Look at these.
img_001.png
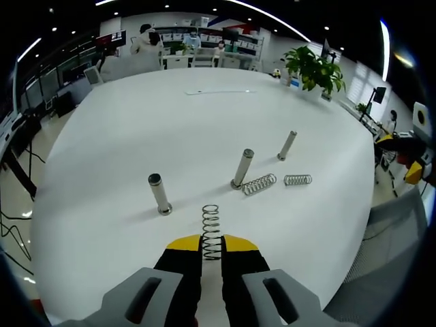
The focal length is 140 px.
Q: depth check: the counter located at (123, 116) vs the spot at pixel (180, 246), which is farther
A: The counter located at (123, 116).
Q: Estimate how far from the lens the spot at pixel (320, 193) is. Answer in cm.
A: 19.7 centimetres.
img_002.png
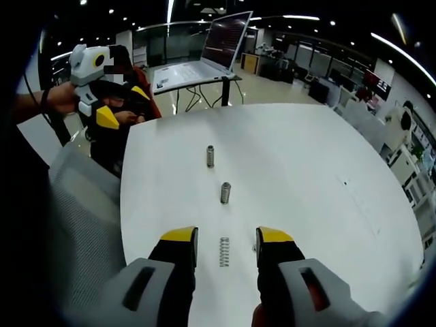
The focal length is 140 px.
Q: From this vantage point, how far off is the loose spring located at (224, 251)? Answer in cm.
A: 21.5 centimetres.
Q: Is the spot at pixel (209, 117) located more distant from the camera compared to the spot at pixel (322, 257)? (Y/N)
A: Y.
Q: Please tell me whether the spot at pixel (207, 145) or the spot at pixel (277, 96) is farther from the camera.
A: The spot at pixel (277, 96).
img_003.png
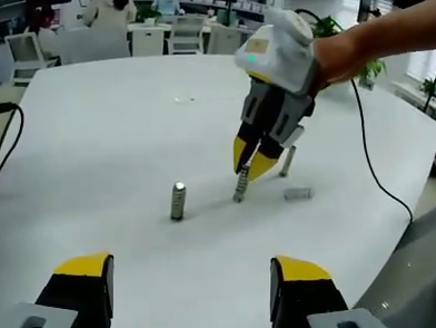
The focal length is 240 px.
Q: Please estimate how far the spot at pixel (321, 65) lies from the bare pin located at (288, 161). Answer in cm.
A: 19.3 centimetres.
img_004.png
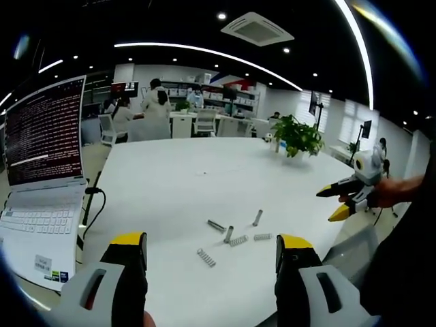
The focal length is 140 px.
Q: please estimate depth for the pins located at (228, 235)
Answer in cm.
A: 32.7 centimetres.
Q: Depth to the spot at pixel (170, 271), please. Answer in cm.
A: 24.6 centimetres.
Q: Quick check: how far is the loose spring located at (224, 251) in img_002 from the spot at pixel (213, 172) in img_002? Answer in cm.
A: 17.5 centimetres.
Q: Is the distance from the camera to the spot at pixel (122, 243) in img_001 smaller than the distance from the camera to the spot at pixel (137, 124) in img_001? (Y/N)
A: Y.
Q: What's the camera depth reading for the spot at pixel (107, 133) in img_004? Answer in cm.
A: 193.8 centimetres.
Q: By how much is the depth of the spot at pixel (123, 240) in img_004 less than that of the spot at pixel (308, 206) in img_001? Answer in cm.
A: 10.8 centimetres.
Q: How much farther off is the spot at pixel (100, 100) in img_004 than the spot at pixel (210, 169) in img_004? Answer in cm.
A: 292.1 centimetres.
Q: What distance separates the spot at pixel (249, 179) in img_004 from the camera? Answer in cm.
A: 66.8 centimetres.
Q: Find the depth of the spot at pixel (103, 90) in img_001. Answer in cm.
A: 50.2 centimetres.
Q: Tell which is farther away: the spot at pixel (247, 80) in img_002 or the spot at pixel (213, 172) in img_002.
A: The spot at pixel (247, 80) in img_002.
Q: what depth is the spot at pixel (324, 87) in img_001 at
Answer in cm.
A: 53.6 centimetres.
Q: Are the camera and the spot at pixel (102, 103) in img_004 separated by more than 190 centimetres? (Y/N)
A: Y.
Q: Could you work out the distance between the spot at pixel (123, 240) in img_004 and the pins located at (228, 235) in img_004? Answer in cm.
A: 29.6 centimetres.
